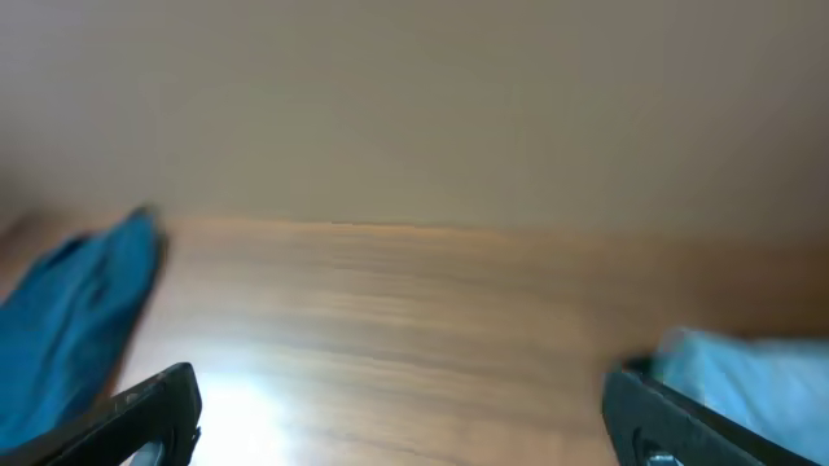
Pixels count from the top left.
What is the fingertip distance to the shorts at [744, 363]?
Close to 41.6 centimeters.
